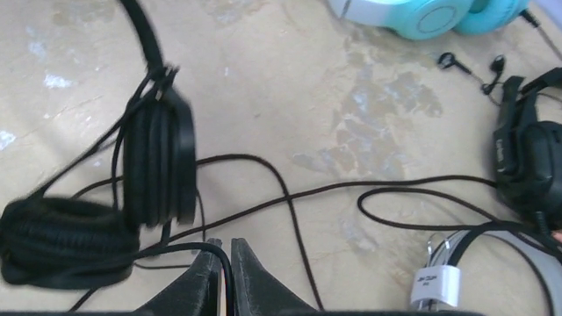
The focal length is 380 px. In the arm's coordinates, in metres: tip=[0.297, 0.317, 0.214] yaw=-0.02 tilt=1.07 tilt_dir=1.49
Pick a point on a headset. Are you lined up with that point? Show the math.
Headset: at (418, 11)
Where the gripper would land, going straight down: (205, 260)
Gap right in the picture ≈ 0.191 m
Gap up in the picture ≈ 0.225 m
Picture right, in the arm's axes = (cos(yaw), sin(yaw)) = (cos(-0.02), sin(-0.02)) = (1.000, -0.020)
Picture up, in the arm's axes = (-sin(yaw), cos(yaw)) = (0.020, 1.000)
Move = gap right × picture right + gap up × picture up = 0.191 × (1.000, -0.020) + 0.225 × (0.020, 1.000) = (0.196, 0.221) m
Target = tip + move = (0.297, 0.317) + (0.196, 0.221) = (0.493, 0.538) m
Distance to move = √(0.196² + 0.221²) = 0.295 m
Lined up (within 0.02 m)? 0.295 ≥ 0.02, so no
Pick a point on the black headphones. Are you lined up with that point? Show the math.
Black headphones: at (54, 235)
Where the gripper would land, going straight down: (205, 260)
Gap right in the picture ≈ -0.080 m
Gap up in the picture ≈ 0.006 m
Picture right, in the arm's axes = (cos(yaw), sin(yaw)) = (cos(-0.02), sin(-0.02)) = (1.000, -0.020)
Picture up, in the arm's axes = (-sin(yaw), cos(yaw)) = (0.020, 1.000)
Move = gap right × picture right + gap up × picture up = -0.080 × (1.000, -0.020) + 0.006 × (0.020, 1.000) = (-0.080, 0.008) m
Target = tip + move = (0.297, 0.317) + (-0.080, 0.008) = (0.217, 0.325) m
Distance to move = √((-0.080)² + 0.008²) = 0.080 m
Lined up (within 0.02 m)? 0.080 ≥ 0.02, so no
